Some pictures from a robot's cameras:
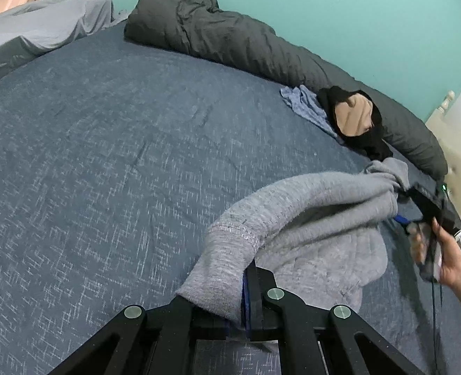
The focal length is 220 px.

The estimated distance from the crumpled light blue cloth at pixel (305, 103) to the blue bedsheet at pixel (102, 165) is 60.5 cm.
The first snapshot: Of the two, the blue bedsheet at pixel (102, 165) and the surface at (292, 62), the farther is the surface at (292, 62).
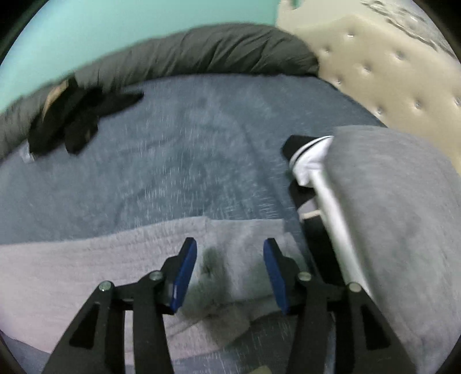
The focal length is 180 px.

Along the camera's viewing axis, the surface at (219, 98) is 38.4 cm out.
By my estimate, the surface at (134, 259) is 16.2 cm from the camera.
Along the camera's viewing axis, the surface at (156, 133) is 30.4 cm out.
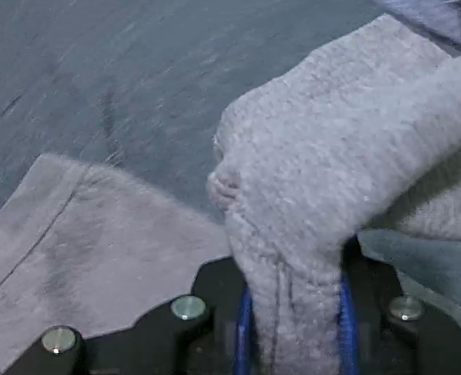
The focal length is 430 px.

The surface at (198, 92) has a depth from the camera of 42.7 cm.
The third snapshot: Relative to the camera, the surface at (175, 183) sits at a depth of 36.9 cm.
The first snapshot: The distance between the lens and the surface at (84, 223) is 18.3 cm.
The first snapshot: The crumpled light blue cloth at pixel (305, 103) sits 62.5 cm from the camera.
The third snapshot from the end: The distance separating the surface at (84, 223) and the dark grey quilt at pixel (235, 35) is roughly 65.4 cm.
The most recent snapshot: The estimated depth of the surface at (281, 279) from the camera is 9.6 cm.
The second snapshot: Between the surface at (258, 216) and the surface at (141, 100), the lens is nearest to the surface at (258, 216).
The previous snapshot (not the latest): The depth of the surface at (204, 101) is 37.7 cm.
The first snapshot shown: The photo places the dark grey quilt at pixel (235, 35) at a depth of 55.6 cm.
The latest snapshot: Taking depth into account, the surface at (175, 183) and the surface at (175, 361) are 30.1 cm apart.
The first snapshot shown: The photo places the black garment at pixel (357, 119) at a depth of 56.6 cm.
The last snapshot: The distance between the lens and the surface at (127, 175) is 37.4 cm.
